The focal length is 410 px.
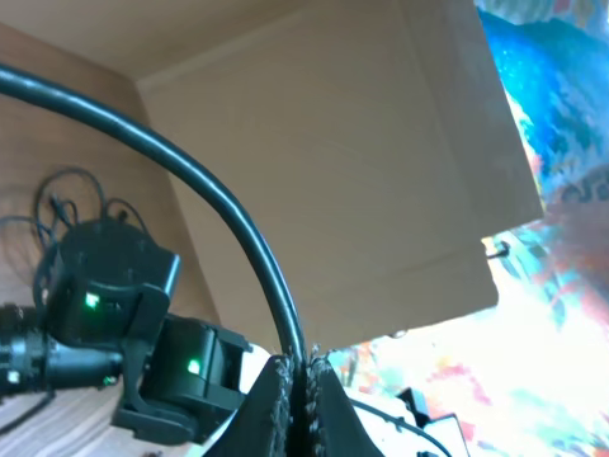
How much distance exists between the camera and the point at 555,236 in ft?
7.265

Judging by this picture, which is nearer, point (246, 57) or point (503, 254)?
point (246, 57)

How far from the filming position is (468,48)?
33.55 inches

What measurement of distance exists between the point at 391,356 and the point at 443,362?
0.977 ft

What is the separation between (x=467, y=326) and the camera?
2.338 m

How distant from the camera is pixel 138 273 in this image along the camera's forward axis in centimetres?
23.6

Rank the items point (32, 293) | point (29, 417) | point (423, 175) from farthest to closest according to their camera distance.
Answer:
point (423, 175) → point (32, 293) → point (29, 417)

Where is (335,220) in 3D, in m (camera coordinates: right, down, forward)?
(0.072, -0.019, 0.959)

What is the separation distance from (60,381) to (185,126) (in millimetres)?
831

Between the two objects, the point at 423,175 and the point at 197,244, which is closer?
the point at 423,175

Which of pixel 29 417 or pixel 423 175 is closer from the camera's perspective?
pixel 29 417

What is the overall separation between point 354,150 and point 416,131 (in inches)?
5.53

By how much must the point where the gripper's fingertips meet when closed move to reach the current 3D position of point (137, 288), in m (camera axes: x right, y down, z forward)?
(-0.092, 0.000, 0.135)

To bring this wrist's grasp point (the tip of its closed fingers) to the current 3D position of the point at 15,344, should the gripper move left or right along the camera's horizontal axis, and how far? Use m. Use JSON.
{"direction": "left", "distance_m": 0.172}

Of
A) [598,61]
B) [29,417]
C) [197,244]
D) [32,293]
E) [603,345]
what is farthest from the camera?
[603,345]

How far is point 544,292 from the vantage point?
2254 mm

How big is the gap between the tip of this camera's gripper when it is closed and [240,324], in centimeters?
97.0

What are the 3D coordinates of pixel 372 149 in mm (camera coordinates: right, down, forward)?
(152, -177, 925)

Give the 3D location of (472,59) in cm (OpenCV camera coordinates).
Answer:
(34.9, -35.2, 85.3)

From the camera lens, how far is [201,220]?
3.336 feet

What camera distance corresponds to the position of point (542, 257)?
7.337 feet

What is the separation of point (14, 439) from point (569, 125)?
8.245ft

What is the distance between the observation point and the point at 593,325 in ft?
7.311

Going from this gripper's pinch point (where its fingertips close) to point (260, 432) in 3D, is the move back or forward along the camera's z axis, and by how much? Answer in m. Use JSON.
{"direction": "back", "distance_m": 0.035}

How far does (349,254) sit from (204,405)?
0.716 metres

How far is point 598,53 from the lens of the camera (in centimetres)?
205.9

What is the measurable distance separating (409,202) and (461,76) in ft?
0.931
